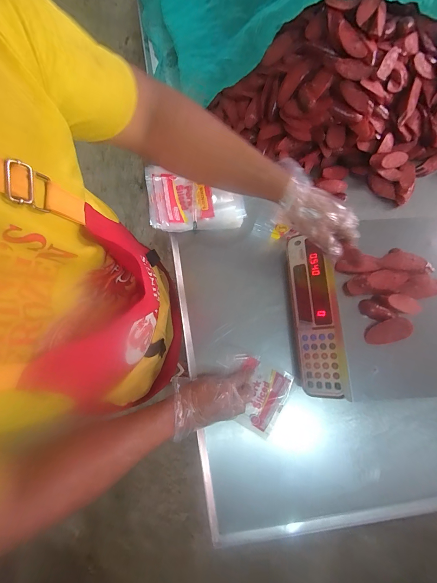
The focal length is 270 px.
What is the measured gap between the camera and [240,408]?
1.738 feet

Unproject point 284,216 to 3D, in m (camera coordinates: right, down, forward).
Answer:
(0.115, -0.130, 0.463)

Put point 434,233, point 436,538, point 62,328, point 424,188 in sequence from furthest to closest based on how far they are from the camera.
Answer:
1. point 436,538
2. point 424,188
3. point 434,233
4. point 62,328

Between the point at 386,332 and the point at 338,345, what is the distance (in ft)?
0.280

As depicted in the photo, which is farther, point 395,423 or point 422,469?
point 395,423

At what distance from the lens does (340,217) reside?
463mm

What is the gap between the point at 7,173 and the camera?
202mm

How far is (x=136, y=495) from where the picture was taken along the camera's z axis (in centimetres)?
125.3

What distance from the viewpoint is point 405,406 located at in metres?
0.626

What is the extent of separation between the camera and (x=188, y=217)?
646mm

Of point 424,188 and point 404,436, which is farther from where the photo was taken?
point 424,188

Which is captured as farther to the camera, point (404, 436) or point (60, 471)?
point (404, 436)

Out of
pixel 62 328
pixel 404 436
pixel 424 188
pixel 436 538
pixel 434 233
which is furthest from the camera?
pixel 436 538

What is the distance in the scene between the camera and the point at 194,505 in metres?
1.184

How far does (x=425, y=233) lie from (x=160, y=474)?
140.9 cm

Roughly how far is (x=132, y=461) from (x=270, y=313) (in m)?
0.403

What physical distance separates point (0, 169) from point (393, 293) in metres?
0.586

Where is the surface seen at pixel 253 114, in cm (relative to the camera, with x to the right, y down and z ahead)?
(8.7, -44.1, 66.5)

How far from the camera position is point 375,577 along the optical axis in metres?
1.257

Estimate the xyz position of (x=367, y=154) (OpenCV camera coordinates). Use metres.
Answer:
(0.371, -0.341, 0.662)

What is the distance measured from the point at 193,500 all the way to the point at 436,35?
5.612ft

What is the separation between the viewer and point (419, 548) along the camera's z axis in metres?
1.280

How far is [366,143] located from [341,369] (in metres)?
0.534
